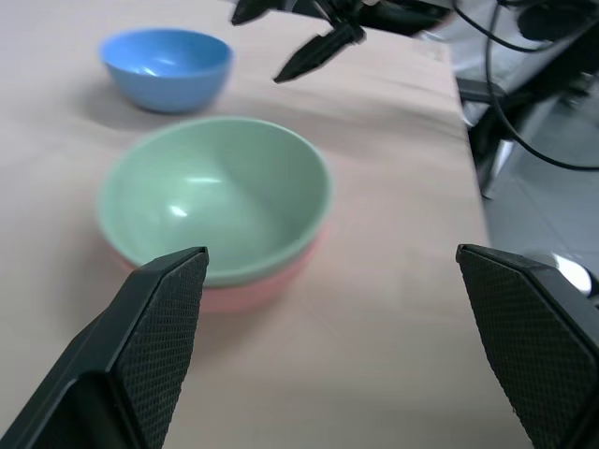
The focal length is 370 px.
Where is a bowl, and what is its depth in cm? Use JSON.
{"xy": [236, 186], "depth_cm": 28.6}
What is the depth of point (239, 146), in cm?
27.5
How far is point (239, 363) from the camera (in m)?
0.206
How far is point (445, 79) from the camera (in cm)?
56.6
